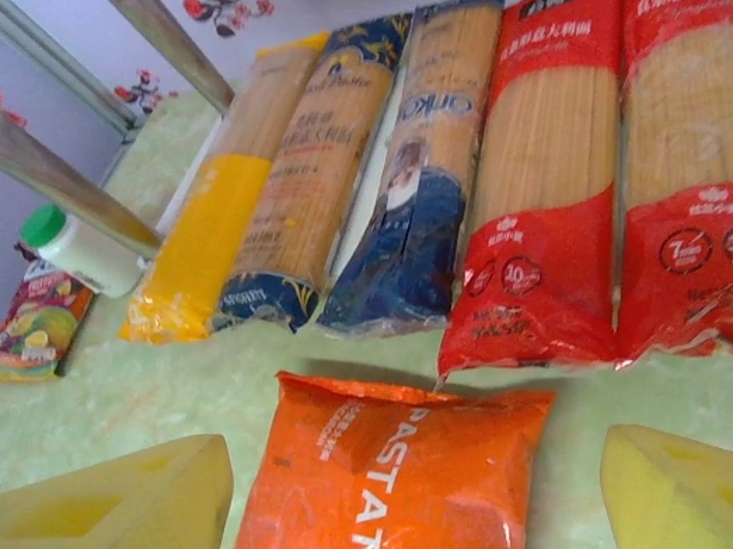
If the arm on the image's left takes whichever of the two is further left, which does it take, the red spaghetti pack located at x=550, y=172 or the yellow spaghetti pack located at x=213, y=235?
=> The yellow spaghetti pack.
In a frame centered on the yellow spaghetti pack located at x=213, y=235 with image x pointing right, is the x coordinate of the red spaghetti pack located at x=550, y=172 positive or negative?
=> Positive.
